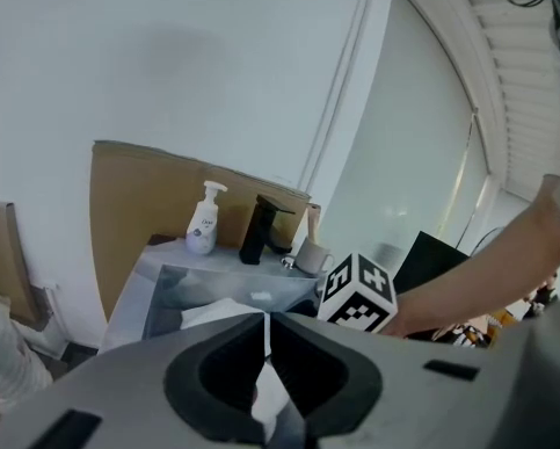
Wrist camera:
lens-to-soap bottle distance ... 0.35 meters
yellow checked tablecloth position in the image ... no yellow checked tablecloth in this image
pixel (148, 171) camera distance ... 0.35 meters
